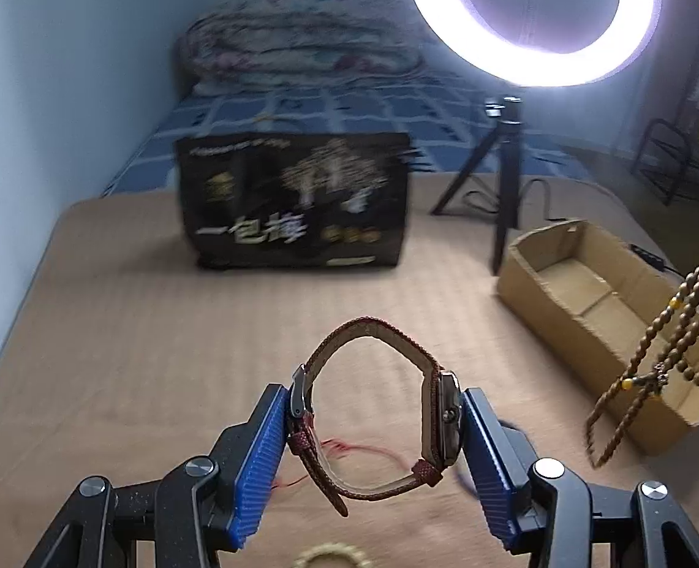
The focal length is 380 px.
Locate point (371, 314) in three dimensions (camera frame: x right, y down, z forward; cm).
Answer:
(2.1, 2.9, 36.4)

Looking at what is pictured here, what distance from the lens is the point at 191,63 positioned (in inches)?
33.64

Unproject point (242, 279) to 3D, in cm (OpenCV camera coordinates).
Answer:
(-11.4, -0.5, 39.2)

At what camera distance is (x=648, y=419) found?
230mm

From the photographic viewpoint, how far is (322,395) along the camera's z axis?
0.976 ft

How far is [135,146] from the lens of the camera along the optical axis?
71.2cm

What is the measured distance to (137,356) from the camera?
1.023 ft

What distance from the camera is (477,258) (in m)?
0.434

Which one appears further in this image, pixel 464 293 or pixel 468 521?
pixel 464 293

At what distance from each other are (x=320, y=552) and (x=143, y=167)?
0.700 m

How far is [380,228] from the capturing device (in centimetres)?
37.8

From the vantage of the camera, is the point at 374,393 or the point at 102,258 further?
the point at 102,258

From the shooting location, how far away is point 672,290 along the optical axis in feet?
1.044

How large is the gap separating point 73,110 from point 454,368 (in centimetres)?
66.8

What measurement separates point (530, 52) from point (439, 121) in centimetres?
56.9

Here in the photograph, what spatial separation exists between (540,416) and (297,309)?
0.246 meters

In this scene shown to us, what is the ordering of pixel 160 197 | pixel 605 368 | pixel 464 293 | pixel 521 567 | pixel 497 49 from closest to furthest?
pixel 521 567 → pixel 605 368 → pixel 497 49 → pixel 464 293 → pixel 160 197

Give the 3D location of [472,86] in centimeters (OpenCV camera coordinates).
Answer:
(43.8, -73.3, 120.0)

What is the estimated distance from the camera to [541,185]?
1.957ft

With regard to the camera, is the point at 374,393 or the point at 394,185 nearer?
the point at 374,393

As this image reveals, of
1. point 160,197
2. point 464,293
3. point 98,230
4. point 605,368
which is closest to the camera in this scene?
point 605,368

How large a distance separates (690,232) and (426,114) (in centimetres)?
142.2

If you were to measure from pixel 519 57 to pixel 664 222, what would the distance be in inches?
60.61
